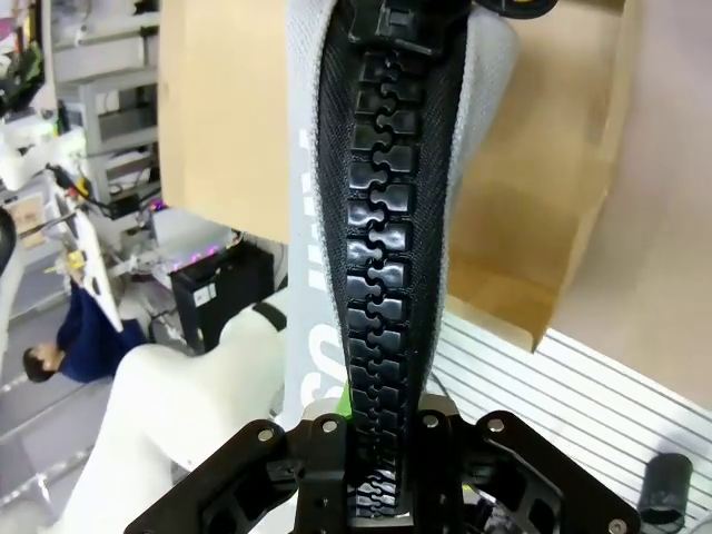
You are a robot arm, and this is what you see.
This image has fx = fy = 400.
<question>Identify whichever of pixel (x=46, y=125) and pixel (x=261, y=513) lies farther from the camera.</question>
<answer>Pixel (x=46, y=125).</answer>
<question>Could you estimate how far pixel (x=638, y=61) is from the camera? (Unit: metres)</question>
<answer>0.196 m.</answer>
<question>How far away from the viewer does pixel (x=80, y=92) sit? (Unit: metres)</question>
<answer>1.257 m.</answer>
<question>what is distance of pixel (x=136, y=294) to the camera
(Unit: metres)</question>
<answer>2.043 m.</answer>
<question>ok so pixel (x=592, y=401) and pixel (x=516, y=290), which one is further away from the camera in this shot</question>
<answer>Pixel (x=592, y=401).</answer>
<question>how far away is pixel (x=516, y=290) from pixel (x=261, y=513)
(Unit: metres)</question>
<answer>0.281 m.</answer>
